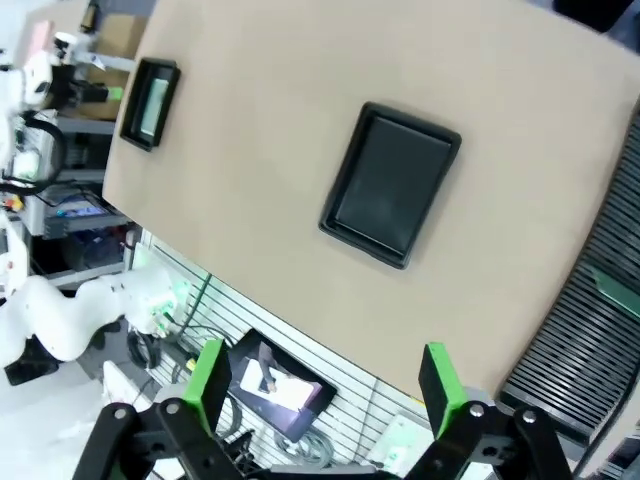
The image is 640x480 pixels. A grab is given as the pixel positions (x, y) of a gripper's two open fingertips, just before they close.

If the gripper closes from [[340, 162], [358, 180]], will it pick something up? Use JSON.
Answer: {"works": true}

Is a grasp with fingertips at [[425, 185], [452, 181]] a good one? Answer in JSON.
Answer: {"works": true}

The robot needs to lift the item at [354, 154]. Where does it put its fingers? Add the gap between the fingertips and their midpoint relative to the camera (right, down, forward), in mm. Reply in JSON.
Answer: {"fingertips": [[419, 197], [440, 207]], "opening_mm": 31, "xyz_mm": [147, -63, 458]}

